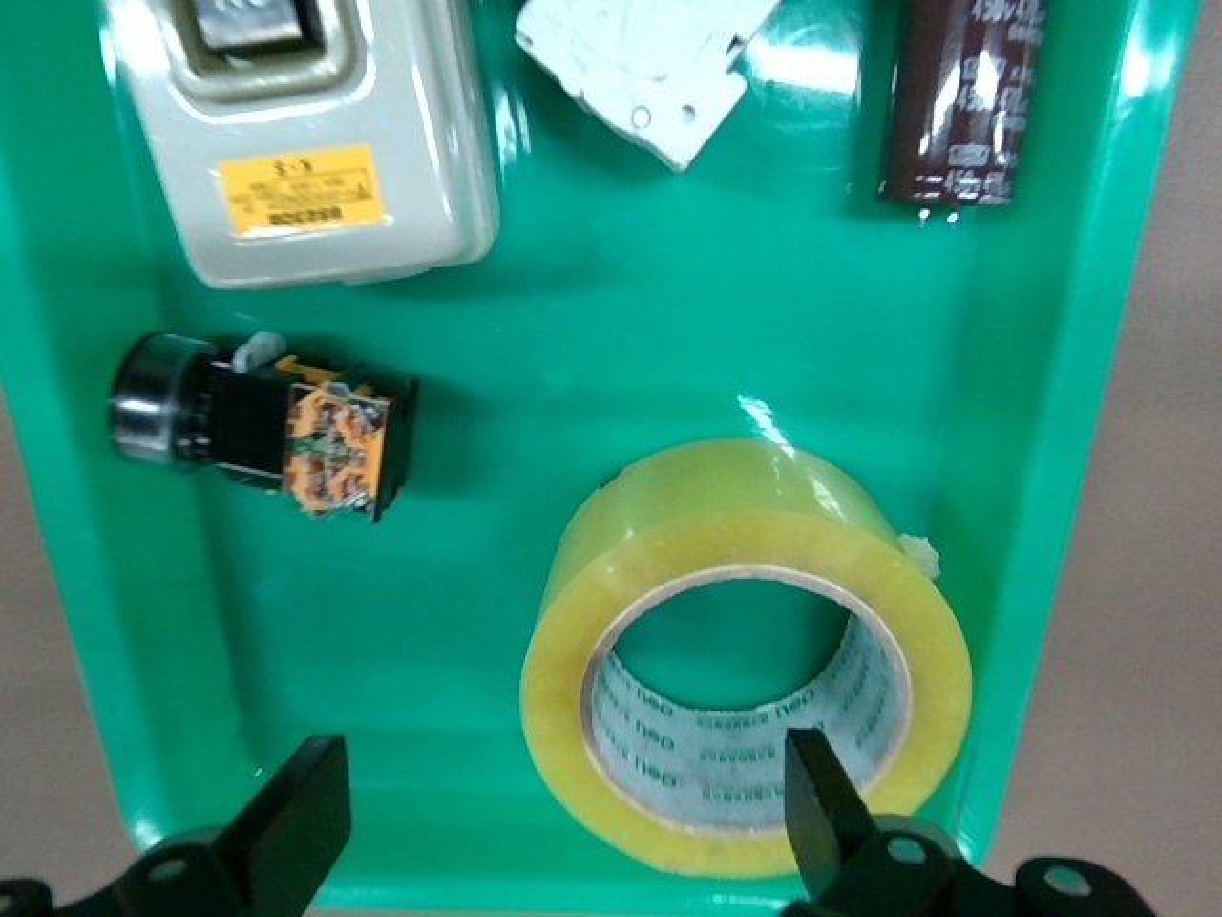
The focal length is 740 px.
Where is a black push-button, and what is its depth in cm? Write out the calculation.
Position in the image: (249, 421)
Endpoints: (242, 482), (283, 353)
Span in the image = sqrt((283 - 242)^2 + (482 - 353)^2) = 135 px
Physical span: about 3.4 cm
Distance from the camera = focal length * physical span / span in the image = 740 * 3.4 / 135 = 18.6 cm
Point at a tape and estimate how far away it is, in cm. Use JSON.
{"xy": [736, 516], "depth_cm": 16.7}
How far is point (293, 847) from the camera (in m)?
0.12
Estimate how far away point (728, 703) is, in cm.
23.9
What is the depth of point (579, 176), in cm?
18.2
